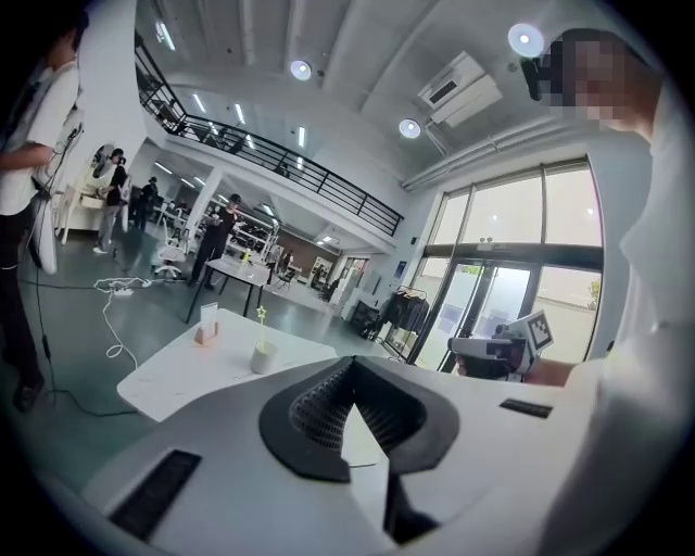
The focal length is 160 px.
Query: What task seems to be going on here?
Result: Someone seems to be using a hand-held gripper near a small white table, perhaps to handle the things on it.
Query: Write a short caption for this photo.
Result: A fisheye view past a gripper's black jaws shows a bright, high-ceilinged workspace with white tables and several people.
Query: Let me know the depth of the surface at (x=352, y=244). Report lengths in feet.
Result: 18.4 ft
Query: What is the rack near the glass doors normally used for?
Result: It is normally used for hanging up clothes.
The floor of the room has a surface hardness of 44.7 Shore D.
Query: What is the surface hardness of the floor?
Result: The floor's surface hardness is 44.7 Shore D.
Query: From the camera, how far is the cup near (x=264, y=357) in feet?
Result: 1.6 ft
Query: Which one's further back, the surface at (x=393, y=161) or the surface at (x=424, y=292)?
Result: the surface at (x=393, y=161)
